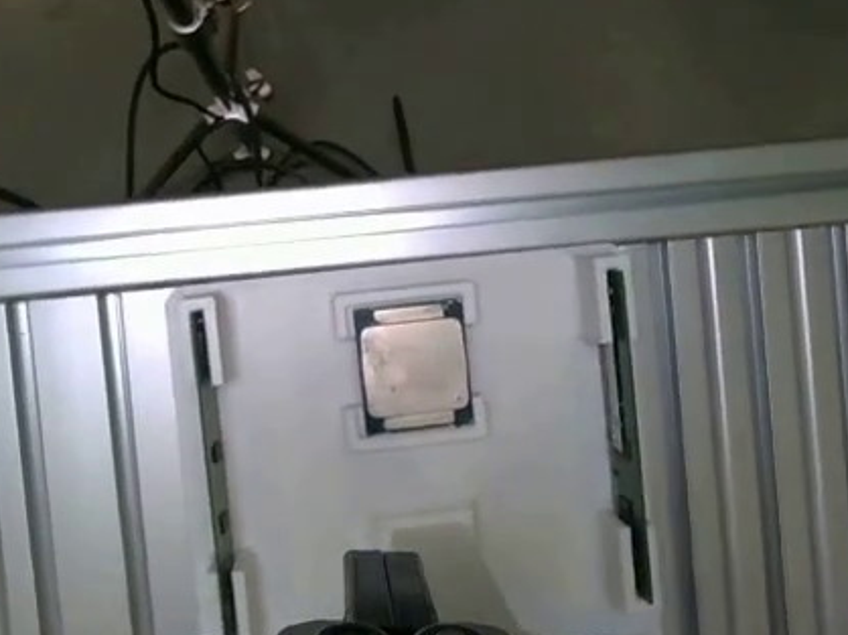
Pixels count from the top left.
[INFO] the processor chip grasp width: 42mm
